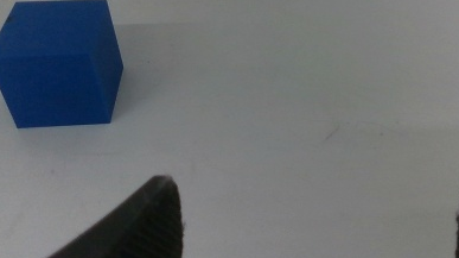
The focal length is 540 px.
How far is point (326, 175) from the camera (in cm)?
27.9
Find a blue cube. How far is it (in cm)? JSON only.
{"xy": [56, 63], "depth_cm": 27.4}
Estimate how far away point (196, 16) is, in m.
0.390
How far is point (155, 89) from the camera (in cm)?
32.8
